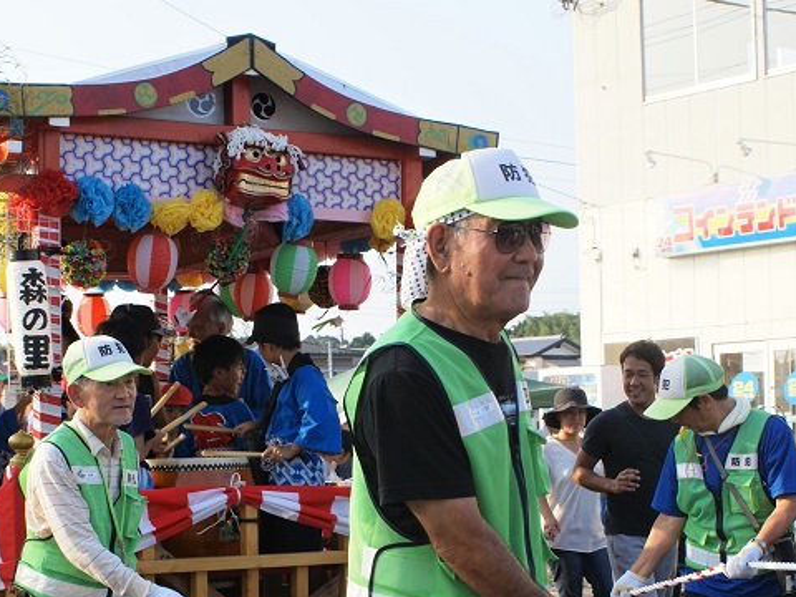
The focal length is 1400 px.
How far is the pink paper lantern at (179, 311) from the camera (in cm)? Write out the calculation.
Edges: (184, 289), (176, 332)
True size ≈ 31.6 cm
Apparent size = √((184 - 176)² + (332 - 289)²) = 44 px
Distance from the camera = focal length × true size / apparent size = 1400 × 31.6 / 44 = 1005.5 cm
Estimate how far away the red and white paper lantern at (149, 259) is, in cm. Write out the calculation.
Edges: (152, 231), (153, 294)
True size ≈ 35.5 cm
Apparent size = √((153 - 152)² + (294 - 231)²) = 63 px
Distance from the camera = focal length × true size / apparent size = 1400 × 35.5 / 63 = 788.9 cm
